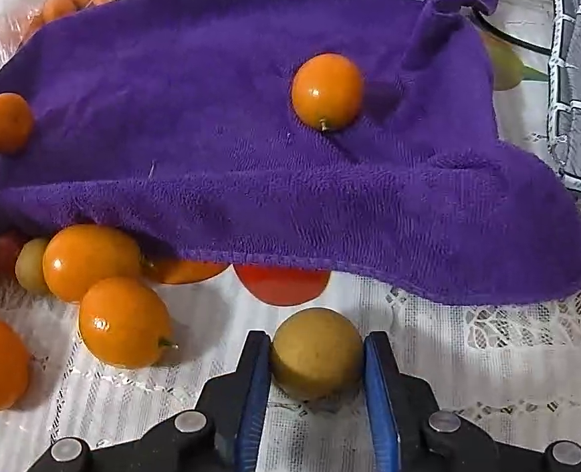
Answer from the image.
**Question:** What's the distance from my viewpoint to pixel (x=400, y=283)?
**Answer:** 13.1 cm.

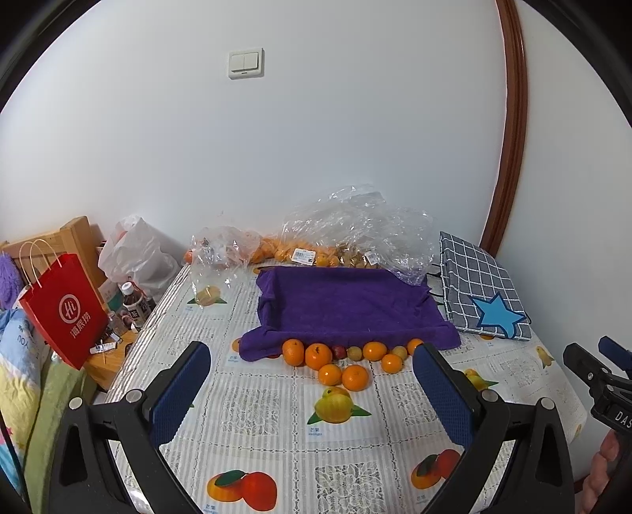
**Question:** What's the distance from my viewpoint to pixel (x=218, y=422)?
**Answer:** 26.5 cm.

